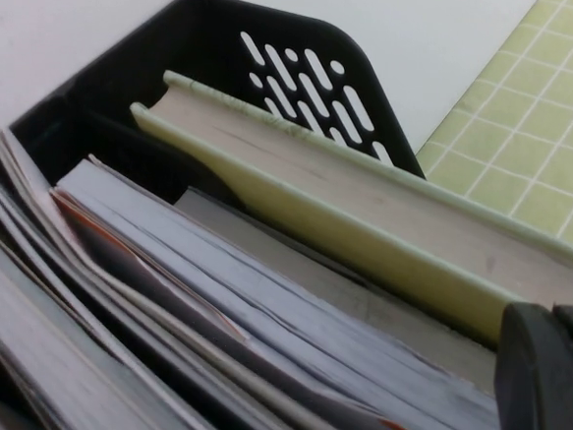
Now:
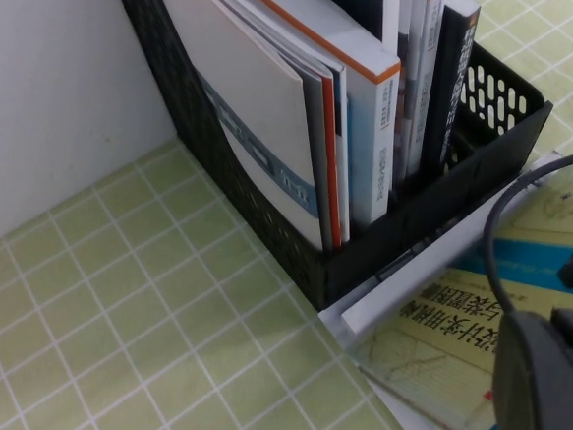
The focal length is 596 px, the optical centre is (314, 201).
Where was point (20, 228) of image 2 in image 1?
out of view
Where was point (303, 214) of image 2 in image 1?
out of view
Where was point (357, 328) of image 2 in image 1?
out of view
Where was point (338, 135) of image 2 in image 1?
out of view
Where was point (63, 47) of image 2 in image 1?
out of view
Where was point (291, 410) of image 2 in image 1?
out of view
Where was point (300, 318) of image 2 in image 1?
out of view
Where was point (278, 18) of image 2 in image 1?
out of view
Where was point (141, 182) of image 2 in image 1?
out of view
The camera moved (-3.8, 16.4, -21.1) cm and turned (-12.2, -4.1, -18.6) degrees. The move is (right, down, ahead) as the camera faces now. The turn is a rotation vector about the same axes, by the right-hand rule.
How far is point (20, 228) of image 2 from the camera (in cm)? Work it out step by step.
Same point in image 1: out of view, so can't triangulate
Depth ≈ 61.6 cm
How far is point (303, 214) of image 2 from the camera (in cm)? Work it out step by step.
Same point in image 1: out of view, so can't triangulate
Depth ≈ 44.0 cm
